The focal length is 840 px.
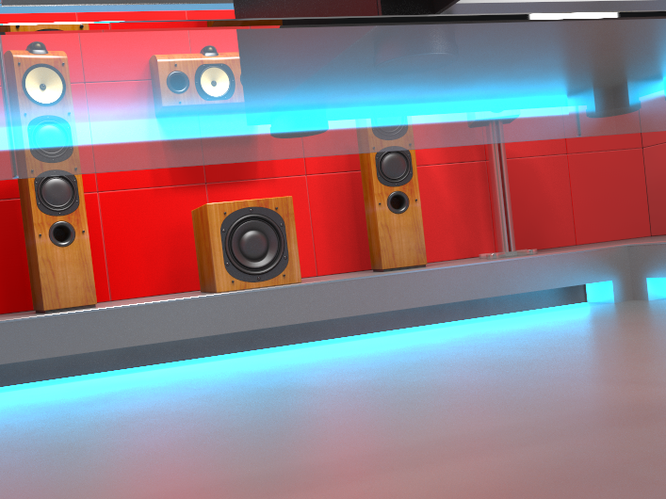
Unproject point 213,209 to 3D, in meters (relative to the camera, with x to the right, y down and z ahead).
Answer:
(-0.48, -0.16, 3.33)

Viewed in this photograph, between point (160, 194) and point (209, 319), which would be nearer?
point (209, 319)

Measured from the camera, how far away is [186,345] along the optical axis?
130 inches

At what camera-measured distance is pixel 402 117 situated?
2.46 feet

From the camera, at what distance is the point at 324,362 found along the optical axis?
278 centimetres

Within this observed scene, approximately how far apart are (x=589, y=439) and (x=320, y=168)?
9.38ft

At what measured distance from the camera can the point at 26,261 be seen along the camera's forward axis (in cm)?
366

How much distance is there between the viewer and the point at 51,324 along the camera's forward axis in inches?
115

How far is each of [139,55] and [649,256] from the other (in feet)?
11.6

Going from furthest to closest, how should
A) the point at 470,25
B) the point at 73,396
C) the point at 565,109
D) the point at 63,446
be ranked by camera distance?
the point at 73,396 > the point at 63,446 > the point at 565,109 > the point at 470,25

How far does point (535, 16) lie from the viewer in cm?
46

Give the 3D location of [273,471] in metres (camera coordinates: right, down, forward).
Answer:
(-0.10, 0.38, 1.42)

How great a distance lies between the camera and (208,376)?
2.74 meters

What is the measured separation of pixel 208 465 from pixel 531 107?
0.98 m

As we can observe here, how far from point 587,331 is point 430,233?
157 cm

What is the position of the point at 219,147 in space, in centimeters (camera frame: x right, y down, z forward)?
(-11, -10, 81)

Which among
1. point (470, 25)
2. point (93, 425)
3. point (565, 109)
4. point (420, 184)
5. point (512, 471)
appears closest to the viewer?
point (470, 25)

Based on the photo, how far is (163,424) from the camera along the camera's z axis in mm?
1961

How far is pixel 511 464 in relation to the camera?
1308mm

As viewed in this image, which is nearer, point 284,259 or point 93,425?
point 93,425

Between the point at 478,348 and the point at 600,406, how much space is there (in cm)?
104

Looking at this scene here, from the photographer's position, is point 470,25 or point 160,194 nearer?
point 470,25

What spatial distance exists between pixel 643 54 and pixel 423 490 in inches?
31.5
